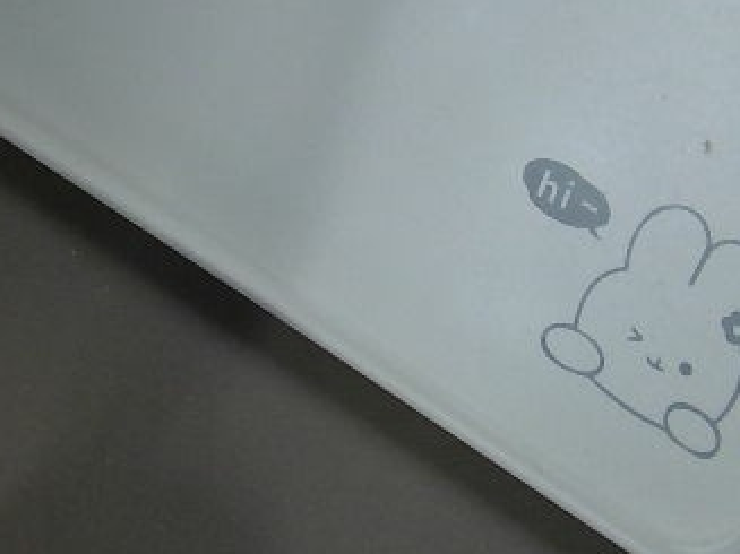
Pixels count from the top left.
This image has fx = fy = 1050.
How far does the camera sit from the spot at pixel <329, 93>?
(a) 296mm
(b) 135mm
Answer: (a)
How far does the camera sit from the spot at pixel <487, 107>?
(a) 308mm
(b) 548mm
Answer: (a)
How far does the camera sit from the spot at pixel <166, 344>?
(a) 142mm
(b) 1009mm
(c) 524mm
(d) 273mm
Answer: (d)
How far does the camera sit from the spot at pixel <431, 16>?
(a) 690mm
(b) 461mm
(c) 1032mm
(d) 308mm
Answer: (d)
